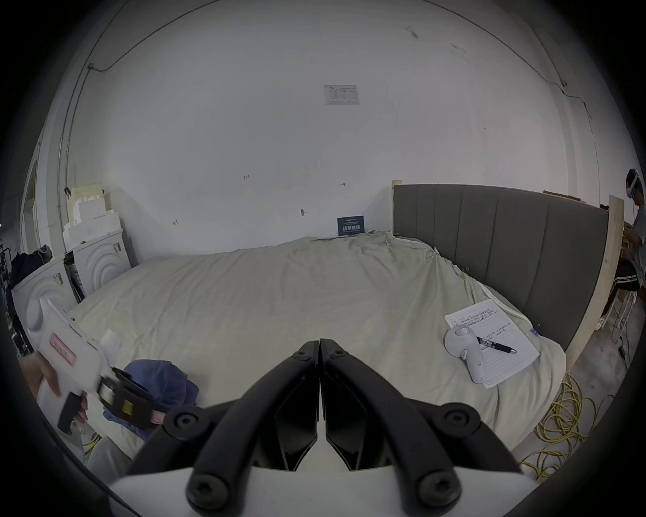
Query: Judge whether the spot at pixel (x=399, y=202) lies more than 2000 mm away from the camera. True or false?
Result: False.
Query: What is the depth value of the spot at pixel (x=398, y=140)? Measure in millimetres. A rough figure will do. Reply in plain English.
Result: Estimated at 1073 mm.
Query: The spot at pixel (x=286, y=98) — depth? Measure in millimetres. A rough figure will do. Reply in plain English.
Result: 938 mm, roughly.
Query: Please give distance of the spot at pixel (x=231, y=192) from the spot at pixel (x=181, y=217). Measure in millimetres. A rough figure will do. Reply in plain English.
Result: Around 465 mm, point to point.
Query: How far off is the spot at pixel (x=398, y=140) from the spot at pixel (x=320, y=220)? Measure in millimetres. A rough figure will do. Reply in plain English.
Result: Somewhere around 781 mm.
